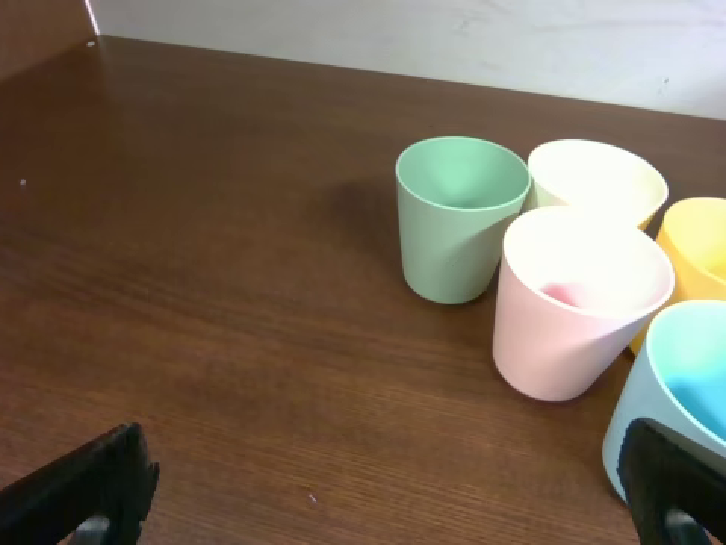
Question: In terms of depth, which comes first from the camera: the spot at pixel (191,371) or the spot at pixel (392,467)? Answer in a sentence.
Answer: Between the spot at pixel (191,371) and the spot at pixel (392,467), the lens is nearest to the spot at pixel (392,467).

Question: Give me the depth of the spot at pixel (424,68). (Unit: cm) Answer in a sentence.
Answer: The spot at pixel (424,68) lies at roughly 57.3 cm from the camera.

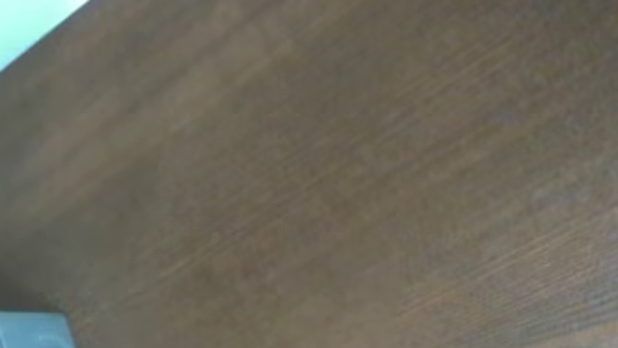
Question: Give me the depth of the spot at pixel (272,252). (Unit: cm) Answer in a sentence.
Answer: The spot at pixel (272,252) lies at roughly 43.3 cm from the camera.

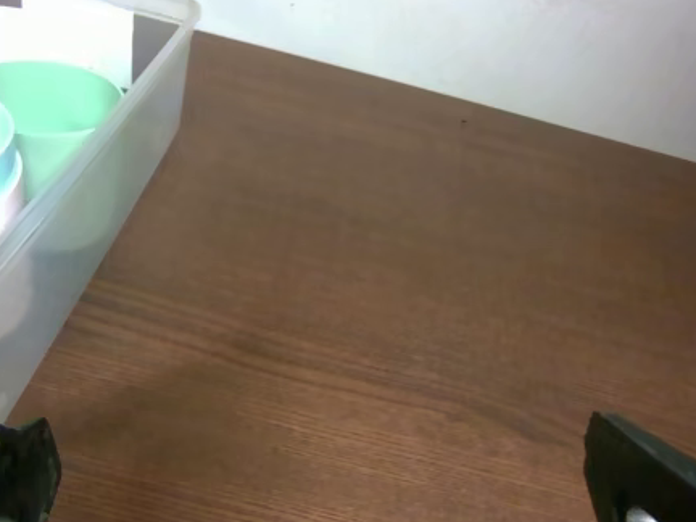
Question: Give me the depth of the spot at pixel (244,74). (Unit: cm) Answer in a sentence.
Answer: The spot at pixel (244,74) lies at roughly 51.9 cm from the camera.

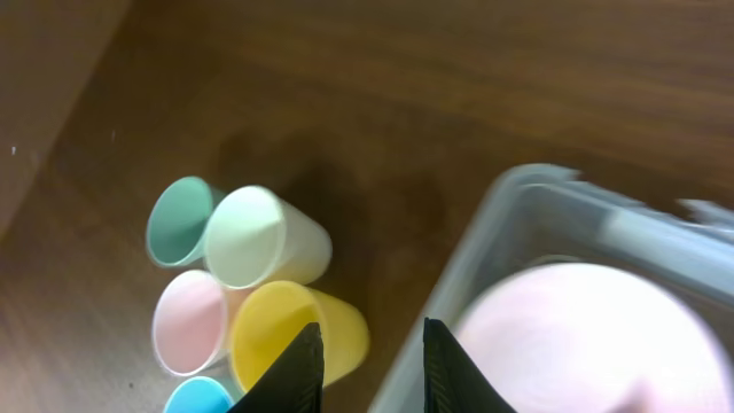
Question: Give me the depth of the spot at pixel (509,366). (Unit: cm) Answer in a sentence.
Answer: The spot at pixel (509,366) lies at roughly 19.6 cm from the camera.

